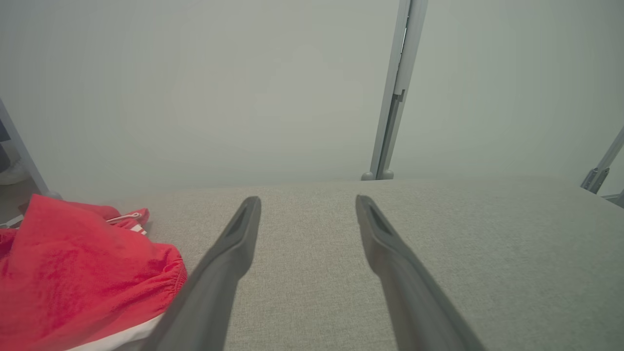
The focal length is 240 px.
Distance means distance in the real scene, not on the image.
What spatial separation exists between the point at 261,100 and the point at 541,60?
32.97 inches

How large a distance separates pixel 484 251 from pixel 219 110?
2.057 ft

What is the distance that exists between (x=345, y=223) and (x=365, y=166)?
468 millimetres

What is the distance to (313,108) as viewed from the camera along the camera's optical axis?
662 mm

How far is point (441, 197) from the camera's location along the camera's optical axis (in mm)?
433

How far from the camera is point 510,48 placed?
65.4cm

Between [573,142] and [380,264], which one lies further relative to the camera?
[573,142]

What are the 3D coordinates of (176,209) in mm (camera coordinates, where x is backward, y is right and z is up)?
(-387, -219, -39)

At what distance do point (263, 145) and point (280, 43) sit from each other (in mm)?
261

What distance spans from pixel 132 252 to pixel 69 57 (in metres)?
0.569

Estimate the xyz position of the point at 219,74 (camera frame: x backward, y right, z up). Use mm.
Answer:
(-577, -224, 271)

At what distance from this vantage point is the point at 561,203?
1.433 feet

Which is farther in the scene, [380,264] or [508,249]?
[508,249]

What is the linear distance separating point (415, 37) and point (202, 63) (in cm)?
53.8

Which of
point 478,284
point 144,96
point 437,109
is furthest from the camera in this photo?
point 437,109

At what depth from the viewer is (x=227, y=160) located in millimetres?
692

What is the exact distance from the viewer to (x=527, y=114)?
772mm

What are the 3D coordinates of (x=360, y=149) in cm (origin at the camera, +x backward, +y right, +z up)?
(-75.3, 15.3, 11.5)

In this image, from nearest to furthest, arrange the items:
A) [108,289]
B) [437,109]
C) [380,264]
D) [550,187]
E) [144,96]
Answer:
[380,264]
[108,289]
[550,187]
[144,96]
[437,109]

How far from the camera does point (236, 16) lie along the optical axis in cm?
52.4

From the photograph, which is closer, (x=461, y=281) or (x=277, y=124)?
(x=461, y=281)

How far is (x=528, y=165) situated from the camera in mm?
889

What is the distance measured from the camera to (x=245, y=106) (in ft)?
2.054
